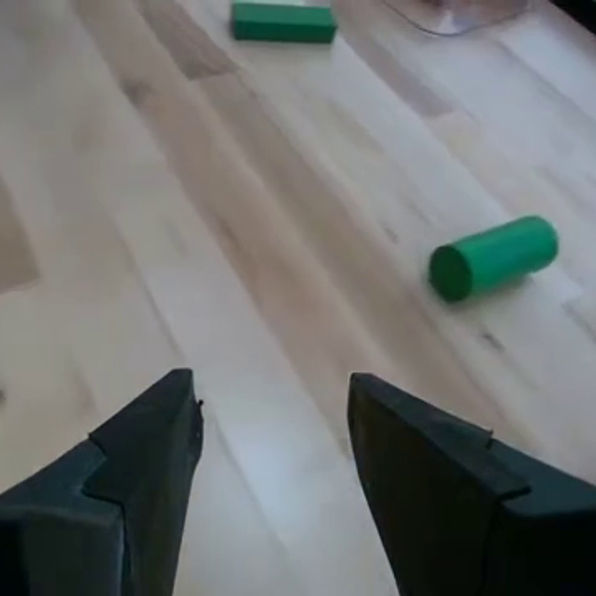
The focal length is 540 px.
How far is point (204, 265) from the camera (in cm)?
27.0
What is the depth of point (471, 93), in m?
0.38
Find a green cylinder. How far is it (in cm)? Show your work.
Location: (504, 254)
Endpoints: (429, 281), (557, 236)
Size in pixels = sqrt((557 - 429)**2 + (281 - 236)**2) = 136 px
Physical size ~ 6.9 cm
Distance from the camera = focal length * physical size / size in pixels = 540 * 6.9 / 136 = 27.4 cm
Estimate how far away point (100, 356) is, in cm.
23.6
